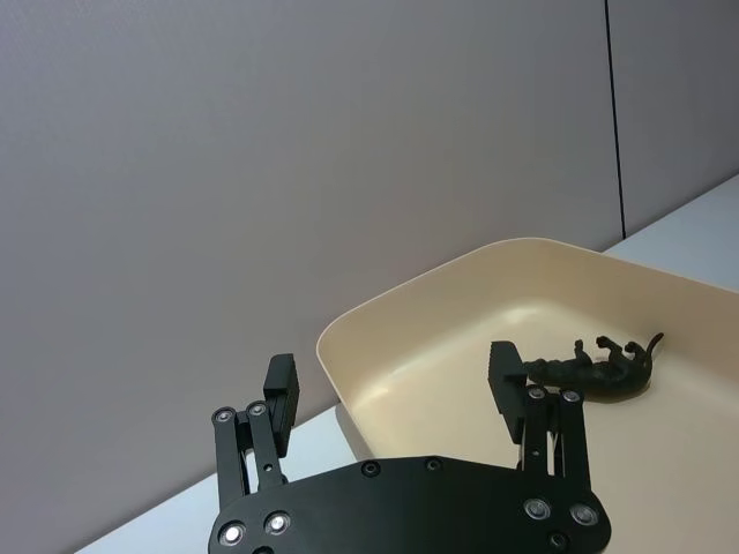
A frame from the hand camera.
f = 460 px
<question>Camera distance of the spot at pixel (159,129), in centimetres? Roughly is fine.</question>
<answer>30 cm</answer>
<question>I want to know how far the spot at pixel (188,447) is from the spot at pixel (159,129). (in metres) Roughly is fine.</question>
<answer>0.25 m</answer>
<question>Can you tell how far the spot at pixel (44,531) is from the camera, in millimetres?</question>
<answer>335 mm</answer>
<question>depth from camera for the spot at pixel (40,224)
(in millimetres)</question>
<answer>287 mm</answer>
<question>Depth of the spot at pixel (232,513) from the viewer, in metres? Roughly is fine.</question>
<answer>0.12 m</answer>
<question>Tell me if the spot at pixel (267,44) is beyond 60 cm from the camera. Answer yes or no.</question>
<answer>No</answer>
